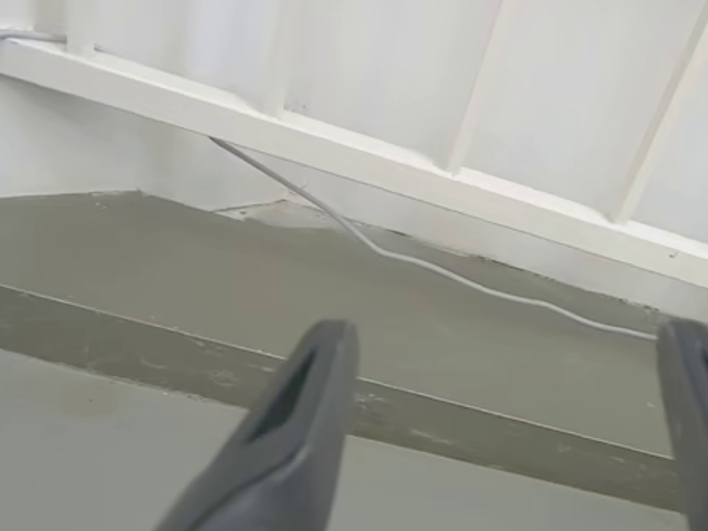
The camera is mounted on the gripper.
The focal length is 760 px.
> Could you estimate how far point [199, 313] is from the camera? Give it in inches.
31.6 in
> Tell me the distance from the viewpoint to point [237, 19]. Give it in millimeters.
924 mm
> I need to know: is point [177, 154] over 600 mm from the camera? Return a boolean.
true
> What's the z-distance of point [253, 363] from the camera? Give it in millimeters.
771 mm
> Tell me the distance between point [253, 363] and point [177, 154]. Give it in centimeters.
32.7 cm
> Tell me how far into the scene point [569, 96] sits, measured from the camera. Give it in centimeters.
98.1 cm
